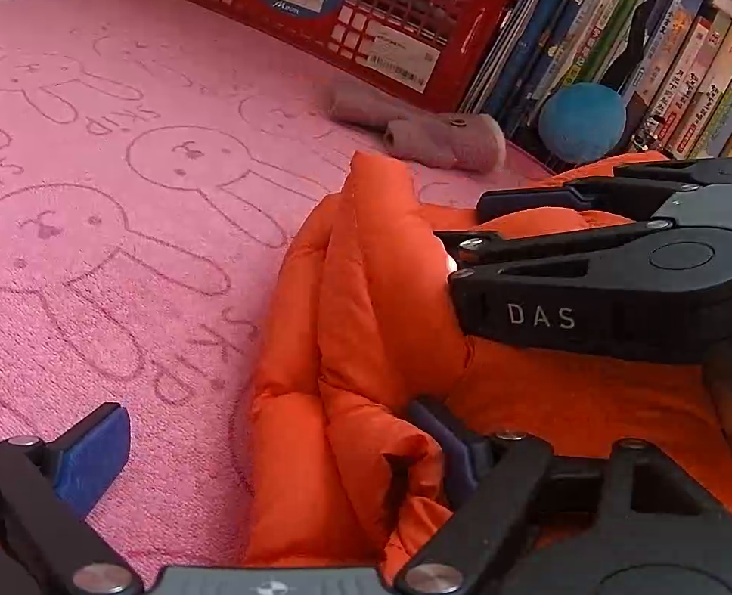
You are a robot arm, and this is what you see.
Prompt: distance from the spot at column 153, row 246 to the spot at column 617, row 178 (millimeters)? Roughly is fine. Tell me briefly.
Response: Looks like 194 millimeters.

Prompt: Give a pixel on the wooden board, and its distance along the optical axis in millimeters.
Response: This image doesn't seem to have a wooden board in it.

Prompt: depth of the orange puffer jacket at column 349, row 317
Measure in millimeters. Roughly is fine. Tell me briefly.
Response: About 159 millimeters from the camera.

Prompt: Check whether the camera can see a pink rabbit-print towel. (Y/N)
Response: Y

Prompt: Work out how far the spot at column 708, row 10 is from the camera's viewpoint. Measure in millimeters. Roughly is fine. Answer in a sentence.
Response: The camera is 392 millimeters from the spot at column 708, row 10.

